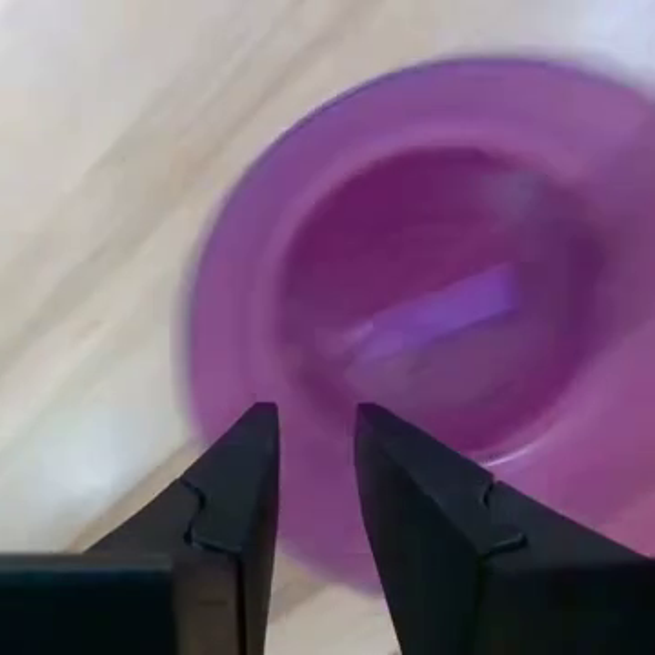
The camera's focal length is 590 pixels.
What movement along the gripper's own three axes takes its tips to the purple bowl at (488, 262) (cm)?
5.2 centimeters to the right; 1.9 centimeters up; 6.3 centimeters forward
